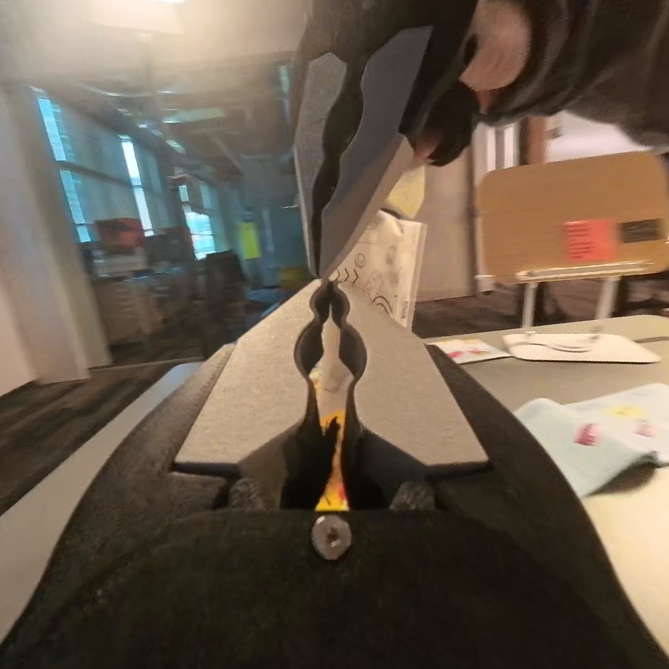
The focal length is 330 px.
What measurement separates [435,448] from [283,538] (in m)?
0.034

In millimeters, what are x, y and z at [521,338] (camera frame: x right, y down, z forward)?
(424, 5, 737)

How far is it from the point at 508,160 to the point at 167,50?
12.722 feet

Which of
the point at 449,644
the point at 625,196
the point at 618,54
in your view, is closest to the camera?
the point at 449,644

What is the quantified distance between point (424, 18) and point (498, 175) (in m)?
0.639

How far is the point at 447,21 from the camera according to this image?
0.111 metres

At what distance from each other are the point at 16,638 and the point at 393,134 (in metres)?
0.152

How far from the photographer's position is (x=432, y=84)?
0.112m

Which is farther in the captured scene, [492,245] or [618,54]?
[492,245]

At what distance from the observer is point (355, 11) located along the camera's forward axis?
0.427 ft

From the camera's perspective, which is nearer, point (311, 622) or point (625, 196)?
point (311, 622)

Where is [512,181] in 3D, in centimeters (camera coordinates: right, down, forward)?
(36.1, -31.2, 63.5)

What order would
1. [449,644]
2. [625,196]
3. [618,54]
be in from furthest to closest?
[625,196], [618,54], [449,644]

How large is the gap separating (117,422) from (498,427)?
649 mm

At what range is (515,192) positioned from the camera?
25.01 inches

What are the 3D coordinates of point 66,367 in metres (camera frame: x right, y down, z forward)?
(-2.339, 0.269, 2.891)

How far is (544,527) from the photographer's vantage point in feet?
0.188

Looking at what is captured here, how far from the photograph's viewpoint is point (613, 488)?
33.2 cm

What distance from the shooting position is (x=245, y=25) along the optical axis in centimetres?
234.4

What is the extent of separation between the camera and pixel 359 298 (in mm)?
118

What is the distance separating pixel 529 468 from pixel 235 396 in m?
0.065

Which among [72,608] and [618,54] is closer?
[72,608]

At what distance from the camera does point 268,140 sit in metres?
4.683
